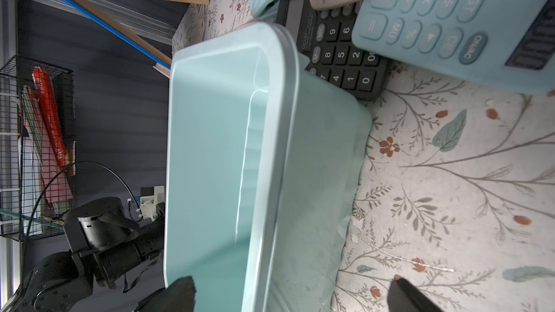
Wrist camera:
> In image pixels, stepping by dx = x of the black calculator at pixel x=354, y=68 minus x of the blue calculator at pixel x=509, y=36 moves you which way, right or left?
left
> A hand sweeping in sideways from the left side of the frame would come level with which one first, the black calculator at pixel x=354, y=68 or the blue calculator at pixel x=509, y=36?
the black calculator
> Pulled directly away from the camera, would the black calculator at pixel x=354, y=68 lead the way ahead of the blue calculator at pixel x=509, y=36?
yes
